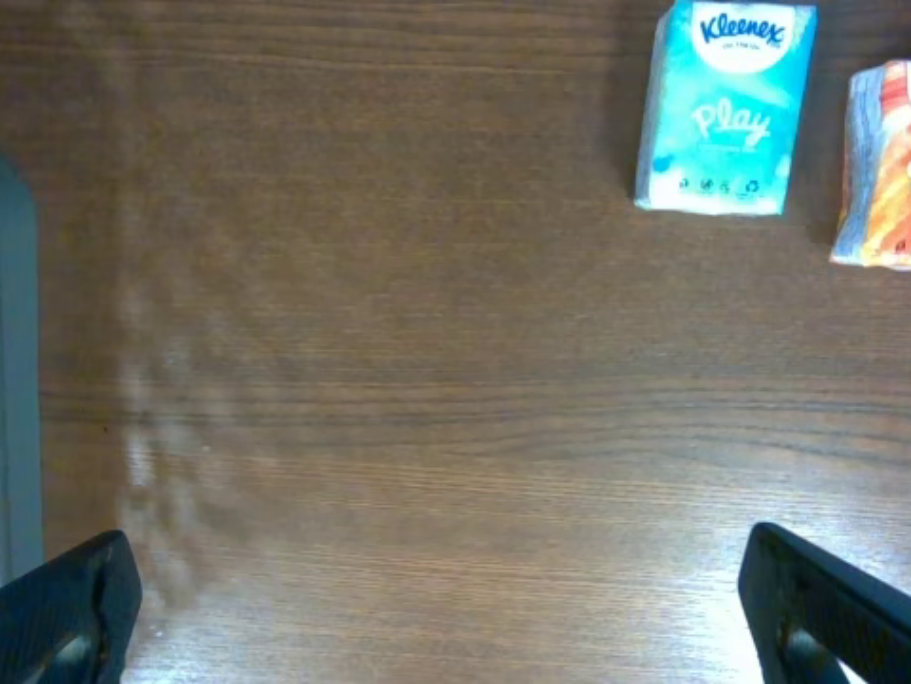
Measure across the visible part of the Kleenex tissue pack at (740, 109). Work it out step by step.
Physical size ≈ 5.6 cm
Opposite edges: (647, 96), (797, 117)
Apparent size = √((797 − 647)² + (117 − 96)²) = 151 px
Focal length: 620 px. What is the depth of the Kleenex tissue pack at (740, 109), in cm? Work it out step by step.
Distance from the camera = focal length × physical size ÷ apparent size = 620 × 5.6 ÷ 151 = 23.0 cm
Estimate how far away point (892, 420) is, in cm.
27.3
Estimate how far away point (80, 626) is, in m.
0.08
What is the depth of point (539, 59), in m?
0.26
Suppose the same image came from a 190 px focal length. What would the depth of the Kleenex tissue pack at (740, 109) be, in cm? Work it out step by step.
Distance from the camera = focal length × physical size ÷ apparent size = 190 × 5.6 ÷ 151 = 7.0 cm
